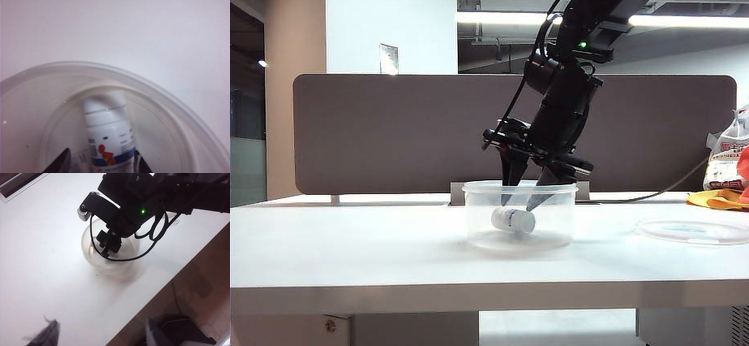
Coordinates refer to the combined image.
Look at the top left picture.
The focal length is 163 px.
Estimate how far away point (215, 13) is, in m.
0.124
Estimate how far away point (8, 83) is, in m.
0.167
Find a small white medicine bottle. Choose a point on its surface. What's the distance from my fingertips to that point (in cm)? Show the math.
Where the fingertips would meet: at (101, 149), depth ≈ 9.6 cm
Small white medicine bottle: at (107, 133), depth ≈ 10.1 cm
Ahead = object depth - fingertip depth = 10.1 - 9.6 = 0.5 cm
Right of the fingertips ≈ 0.3 cm
Down from the fingertips ≈ -0.8 cm
Total distance = sqrt(ahead^2 + right^2 + down^2) = sqrt(0.5^2 + 0.3^2 + (-0.8)^2) = 1.0 cm
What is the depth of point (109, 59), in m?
0.143
